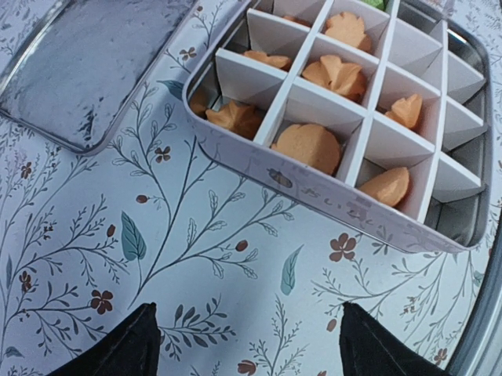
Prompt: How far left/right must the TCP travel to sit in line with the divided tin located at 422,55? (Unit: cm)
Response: From here, 13.0 centimeters right.

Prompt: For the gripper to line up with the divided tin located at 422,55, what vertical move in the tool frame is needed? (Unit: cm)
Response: The divided tin located at 422,55 is 10.8 centimeters up.

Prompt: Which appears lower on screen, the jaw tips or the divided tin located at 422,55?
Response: The jaw tips are lower in the picture.

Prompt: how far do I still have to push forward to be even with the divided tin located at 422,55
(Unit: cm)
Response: Looks like 12.1 centimeters.

